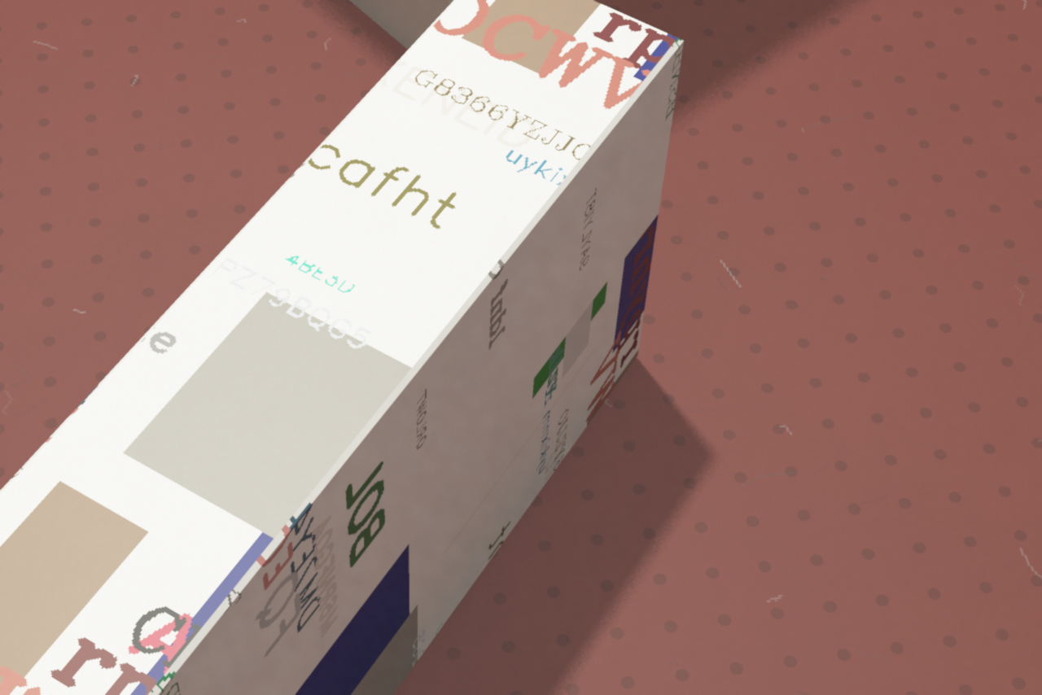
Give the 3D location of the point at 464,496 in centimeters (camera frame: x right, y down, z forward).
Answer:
(-1.0, 2.6, 34.2)

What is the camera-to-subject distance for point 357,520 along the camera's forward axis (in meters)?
0.298

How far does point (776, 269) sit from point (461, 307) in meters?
0.141

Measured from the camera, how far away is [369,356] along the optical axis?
0.292m

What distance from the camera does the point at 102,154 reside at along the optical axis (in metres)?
0.435

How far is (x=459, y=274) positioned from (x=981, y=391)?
0.149m

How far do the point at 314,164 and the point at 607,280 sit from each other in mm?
70

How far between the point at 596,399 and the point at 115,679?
0.154m

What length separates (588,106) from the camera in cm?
32.4

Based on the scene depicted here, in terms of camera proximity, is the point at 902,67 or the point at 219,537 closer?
the point at 219,537

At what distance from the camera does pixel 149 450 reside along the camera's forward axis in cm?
28.0

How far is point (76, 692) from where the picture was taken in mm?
257

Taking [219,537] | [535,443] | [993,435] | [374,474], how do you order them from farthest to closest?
[993,435]
[535,443]
[374,474]
[219,537]

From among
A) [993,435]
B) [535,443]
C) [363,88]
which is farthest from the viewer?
[363,88]

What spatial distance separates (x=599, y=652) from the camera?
1.202 feet

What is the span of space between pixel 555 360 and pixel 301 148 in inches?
4.38

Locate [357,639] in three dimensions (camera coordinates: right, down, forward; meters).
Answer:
(-0.027, 0.048, 0.324)

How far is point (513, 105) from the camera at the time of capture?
0.324m

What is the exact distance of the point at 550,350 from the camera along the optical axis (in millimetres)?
348

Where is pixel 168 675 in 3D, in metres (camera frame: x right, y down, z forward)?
(-0.046, 0.043, 0.260)

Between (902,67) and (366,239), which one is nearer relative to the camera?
(366,239)

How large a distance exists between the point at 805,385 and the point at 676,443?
31 millimetres
